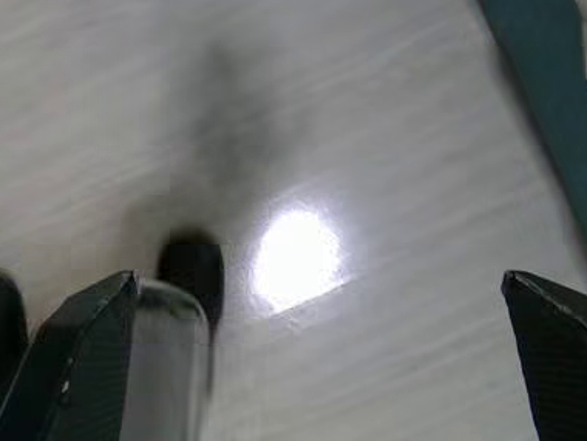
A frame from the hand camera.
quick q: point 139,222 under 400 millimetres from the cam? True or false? False.
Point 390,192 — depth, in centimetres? 64.2
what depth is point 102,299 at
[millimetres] 96
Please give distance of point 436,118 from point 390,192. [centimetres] 8.8
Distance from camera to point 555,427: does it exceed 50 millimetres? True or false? True.
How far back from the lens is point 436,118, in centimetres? 63.9
